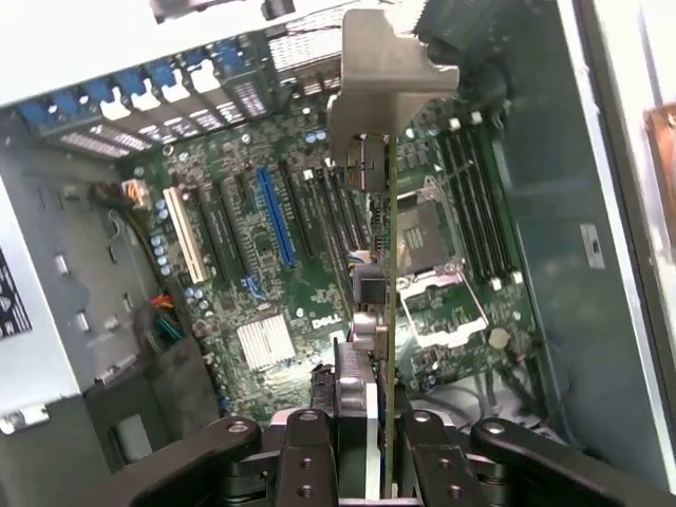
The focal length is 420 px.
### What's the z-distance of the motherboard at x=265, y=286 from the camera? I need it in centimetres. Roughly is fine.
About 38 cm.

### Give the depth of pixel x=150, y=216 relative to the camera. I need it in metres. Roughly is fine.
About 0.37 m.

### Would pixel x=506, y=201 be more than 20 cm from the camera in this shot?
Yes.

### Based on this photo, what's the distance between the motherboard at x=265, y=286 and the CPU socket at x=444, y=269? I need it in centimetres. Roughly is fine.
About 16 cm.

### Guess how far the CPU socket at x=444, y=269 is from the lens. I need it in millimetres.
About 381 mm.

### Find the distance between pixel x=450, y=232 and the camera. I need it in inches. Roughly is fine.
About 15 in.

